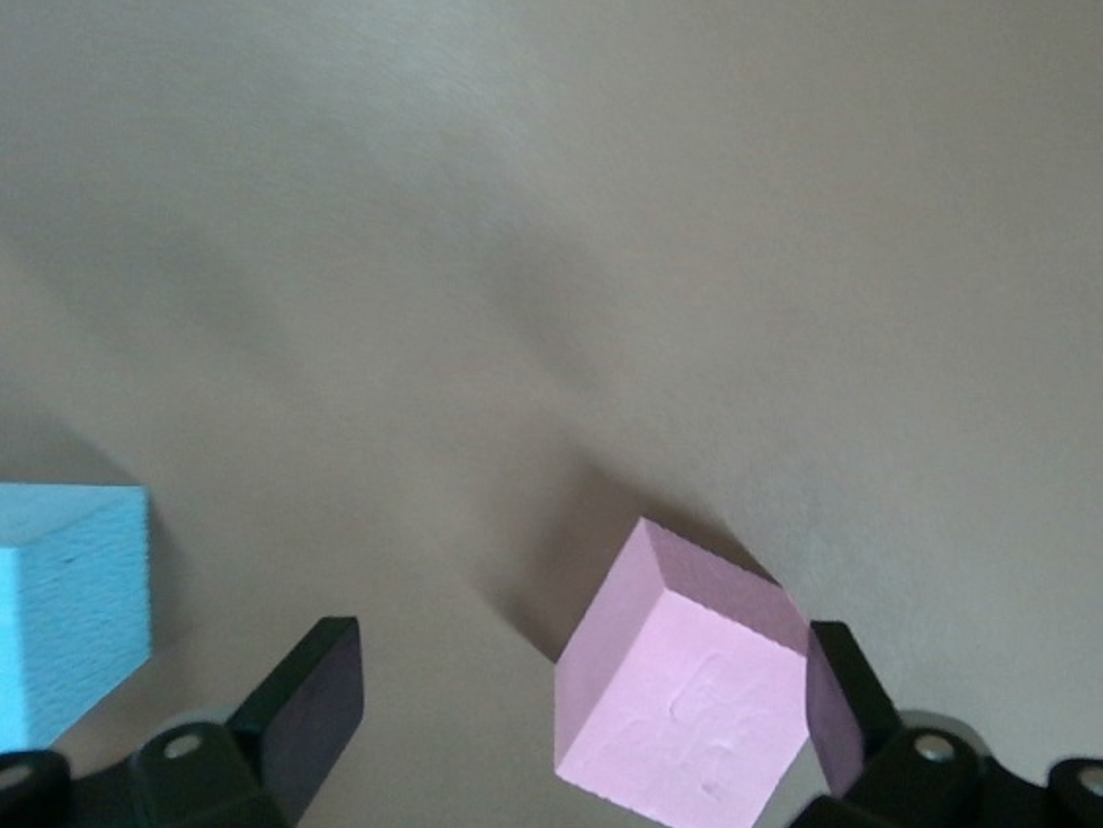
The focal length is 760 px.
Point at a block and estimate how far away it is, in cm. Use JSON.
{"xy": [684, 662], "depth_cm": 20.9}
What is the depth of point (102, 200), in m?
0.23
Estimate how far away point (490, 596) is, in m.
0.26
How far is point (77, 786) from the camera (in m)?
0.10
